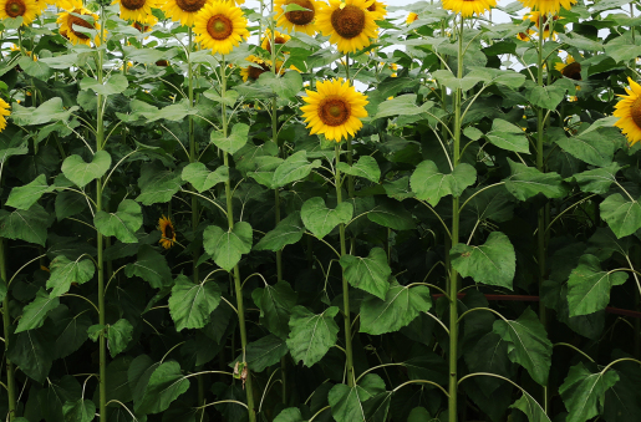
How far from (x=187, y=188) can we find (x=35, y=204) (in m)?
0.70

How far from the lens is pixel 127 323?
334 cm

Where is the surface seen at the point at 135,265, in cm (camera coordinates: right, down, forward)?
(-77, 22, 333)

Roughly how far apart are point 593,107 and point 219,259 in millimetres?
1734

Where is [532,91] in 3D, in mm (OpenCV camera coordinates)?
(814, -464, 3162)

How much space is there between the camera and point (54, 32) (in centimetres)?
389

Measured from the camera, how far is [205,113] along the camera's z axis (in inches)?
125

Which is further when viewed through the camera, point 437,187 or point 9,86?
point 9,86

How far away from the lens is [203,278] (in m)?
3.47

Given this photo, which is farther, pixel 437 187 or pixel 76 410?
pixel 76 410

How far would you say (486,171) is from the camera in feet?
11.5

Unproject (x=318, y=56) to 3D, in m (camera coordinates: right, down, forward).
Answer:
(-0.01, -0.64, 3.31)

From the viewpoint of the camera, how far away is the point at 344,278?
304cm

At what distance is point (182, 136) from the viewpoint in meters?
3.46

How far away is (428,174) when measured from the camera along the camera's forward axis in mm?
2900

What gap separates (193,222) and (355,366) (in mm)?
919

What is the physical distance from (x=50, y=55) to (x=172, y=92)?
0.63m

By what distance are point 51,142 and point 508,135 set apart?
2.05 meters

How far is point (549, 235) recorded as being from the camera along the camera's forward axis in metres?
3.65

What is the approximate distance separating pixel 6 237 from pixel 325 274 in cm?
133
